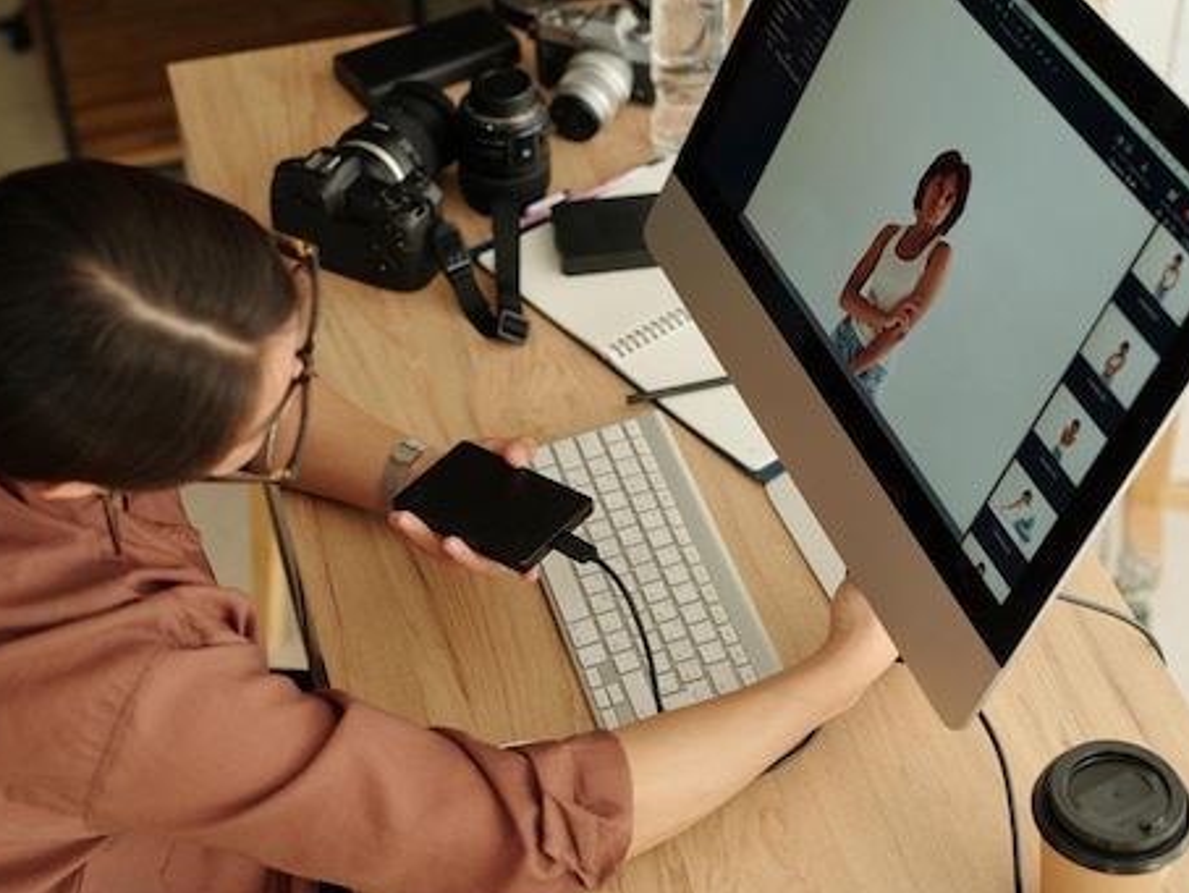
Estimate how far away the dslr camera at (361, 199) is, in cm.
154.3
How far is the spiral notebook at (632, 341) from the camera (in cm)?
148.6
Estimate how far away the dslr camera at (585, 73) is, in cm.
172.1
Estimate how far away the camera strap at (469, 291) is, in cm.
151.8
